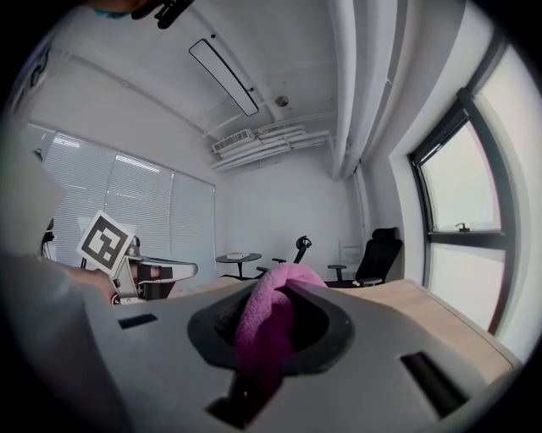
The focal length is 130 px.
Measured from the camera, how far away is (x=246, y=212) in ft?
9.096

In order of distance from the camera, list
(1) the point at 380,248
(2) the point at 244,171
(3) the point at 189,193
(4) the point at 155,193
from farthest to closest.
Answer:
(2) the point at 244,171 > (3) the point at 189,193 > (4) the point at 155,193 > (1) the point at 380,248

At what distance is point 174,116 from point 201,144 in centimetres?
86.3

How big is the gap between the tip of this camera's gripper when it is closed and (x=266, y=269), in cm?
160.7

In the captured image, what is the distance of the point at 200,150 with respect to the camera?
2520 millimetres

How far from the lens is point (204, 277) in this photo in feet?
7.876

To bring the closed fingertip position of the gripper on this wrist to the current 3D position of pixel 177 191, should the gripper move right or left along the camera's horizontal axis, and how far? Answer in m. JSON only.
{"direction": "left", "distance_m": 1.824}

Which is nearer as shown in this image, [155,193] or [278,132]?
[155,193]

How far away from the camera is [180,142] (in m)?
2.052

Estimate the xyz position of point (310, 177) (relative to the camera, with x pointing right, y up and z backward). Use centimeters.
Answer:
(71.0, 76.5, -238.0)

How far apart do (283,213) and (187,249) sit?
6.581ft

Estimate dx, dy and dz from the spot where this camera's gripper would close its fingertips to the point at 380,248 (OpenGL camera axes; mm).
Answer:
(1211, -308, -1068)

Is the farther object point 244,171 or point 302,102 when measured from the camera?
point 244,171

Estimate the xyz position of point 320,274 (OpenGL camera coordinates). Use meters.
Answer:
(0.842, -1.053, -2.121)

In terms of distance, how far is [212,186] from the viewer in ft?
9.480

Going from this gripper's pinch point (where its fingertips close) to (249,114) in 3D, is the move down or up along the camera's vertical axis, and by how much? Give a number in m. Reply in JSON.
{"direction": "up", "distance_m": 1.537}

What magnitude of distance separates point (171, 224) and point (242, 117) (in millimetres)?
2426

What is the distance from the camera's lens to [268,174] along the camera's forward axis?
8.961 feet

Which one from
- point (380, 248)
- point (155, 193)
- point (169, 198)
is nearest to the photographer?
point (380, 248)

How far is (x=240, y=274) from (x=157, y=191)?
2.024 m

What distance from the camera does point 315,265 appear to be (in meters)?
2.169

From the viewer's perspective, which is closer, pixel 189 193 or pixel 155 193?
pixel 155 193

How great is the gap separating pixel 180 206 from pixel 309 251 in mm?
2567

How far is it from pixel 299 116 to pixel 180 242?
131.27 inches

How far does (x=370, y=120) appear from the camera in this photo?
803 millimetres

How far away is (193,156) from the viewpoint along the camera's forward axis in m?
2.371

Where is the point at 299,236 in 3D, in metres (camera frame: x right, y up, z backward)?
(0.472, -0.373, -2.328)
